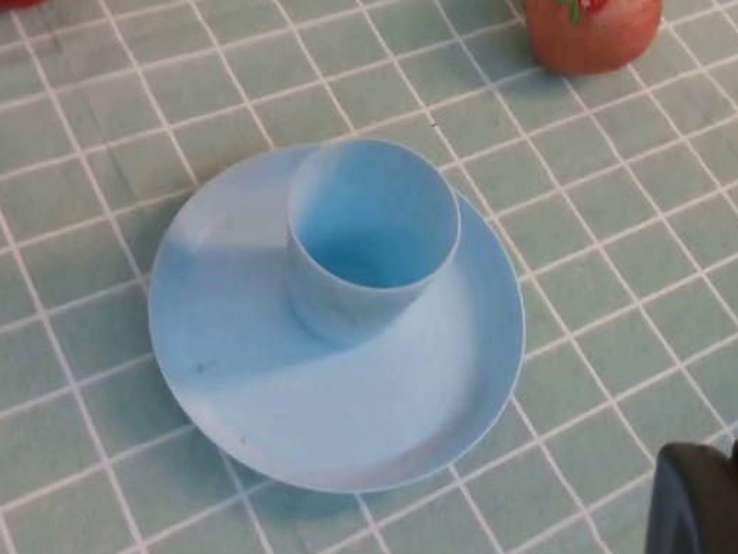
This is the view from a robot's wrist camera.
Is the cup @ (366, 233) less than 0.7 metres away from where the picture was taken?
Yes.
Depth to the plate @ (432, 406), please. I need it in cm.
Approx. 42.6 centimetres.
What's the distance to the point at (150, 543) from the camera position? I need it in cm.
Approx. 38.1 centimetres.
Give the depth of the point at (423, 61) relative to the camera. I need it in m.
Approx. 0.531 metres.
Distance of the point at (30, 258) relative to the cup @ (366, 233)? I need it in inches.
Approx. 6.4 inches.
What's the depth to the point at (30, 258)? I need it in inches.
Approx. 17.0 inches.
